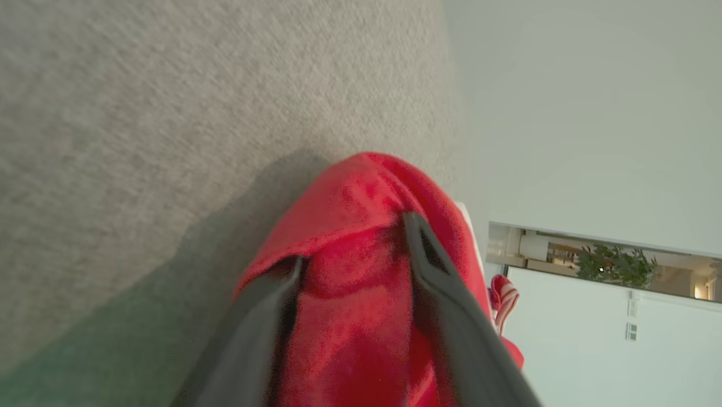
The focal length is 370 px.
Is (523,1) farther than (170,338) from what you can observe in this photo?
Yes

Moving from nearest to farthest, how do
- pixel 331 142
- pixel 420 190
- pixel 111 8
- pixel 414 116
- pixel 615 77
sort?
1. pixel 111 8
2. pixel 420 190
3. pixel 331 142
4. pixel 414 116
5. pixel 615 77

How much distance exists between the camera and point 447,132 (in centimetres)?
27.8

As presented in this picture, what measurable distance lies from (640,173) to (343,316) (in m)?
0.952

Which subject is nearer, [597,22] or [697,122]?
[597,22]

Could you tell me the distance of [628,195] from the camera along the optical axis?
2.909ft

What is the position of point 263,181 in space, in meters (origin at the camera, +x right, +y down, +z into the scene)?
(-0.028, -0.006, 0.105)

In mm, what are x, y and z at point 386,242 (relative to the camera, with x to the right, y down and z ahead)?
(7, 10, 96)

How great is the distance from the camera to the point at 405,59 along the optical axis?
18.8 cm

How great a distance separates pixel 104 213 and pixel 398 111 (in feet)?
0.472

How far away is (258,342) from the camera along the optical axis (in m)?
0.068

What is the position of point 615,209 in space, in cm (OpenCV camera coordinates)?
(65.1, 1.5, 95.8)

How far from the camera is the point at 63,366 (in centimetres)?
6.4

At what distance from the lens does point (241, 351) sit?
0.065 metres

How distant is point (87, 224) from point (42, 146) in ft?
0.053

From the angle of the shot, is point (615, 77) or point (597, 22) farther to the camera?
point (615, 77)

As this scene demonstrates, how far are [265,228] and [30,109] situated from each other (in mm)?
63

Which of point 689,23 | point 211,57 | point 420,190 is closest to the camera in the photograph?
point 211,57

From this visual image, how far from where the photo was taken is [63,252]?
6.2 cm

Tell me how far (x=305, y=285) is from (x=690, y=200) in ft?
3.476

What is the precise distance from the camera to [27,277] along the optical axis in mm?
58

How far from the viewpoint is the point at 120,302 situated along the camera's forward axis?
0.239 feet

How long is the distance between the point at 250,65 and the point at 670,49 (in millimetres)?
695
